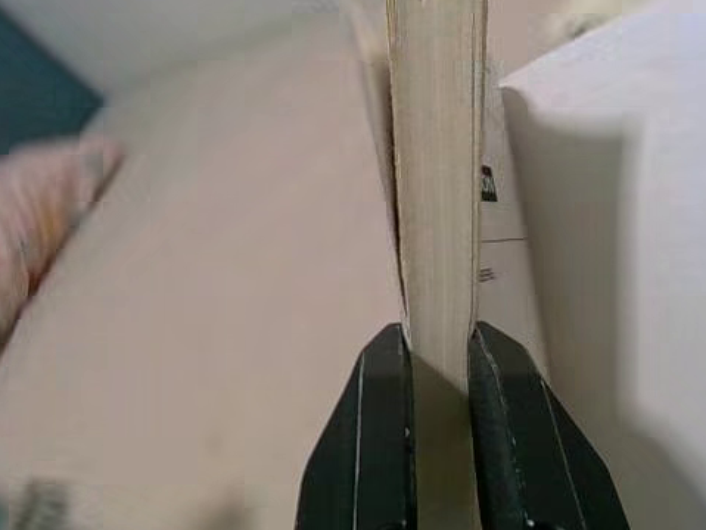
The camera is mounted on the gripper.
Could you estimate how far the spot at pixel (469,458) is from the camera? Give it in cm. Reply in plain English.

From the lens, the spot at pixel (469,458) is about 9.5cm away.

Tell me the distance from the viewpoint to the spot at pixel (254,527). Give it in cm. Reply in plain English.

Judging by eye, the spot at pixel (254,527) is 48.0cm from the camera.

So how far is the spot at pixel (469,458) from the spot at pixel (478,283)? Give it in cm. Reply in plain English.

The distance separating the spot at pixel (469,458) and the spot at pixel (478,283) is roughly 2.8cm.

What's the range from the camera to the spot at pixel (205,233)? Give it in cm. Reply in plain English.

The distance between the lens and the spot at pixel (205,233) is 82.4cm.

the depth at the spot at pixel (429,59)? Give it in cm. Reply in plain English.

Relative to the camera, the spot at pixel (429,59) sits at a depth of 9.7cm.

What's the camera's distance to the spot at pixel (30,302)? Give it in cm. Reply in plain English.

From the lens, the spot at pixel (30,302) is about 101.5cm away.

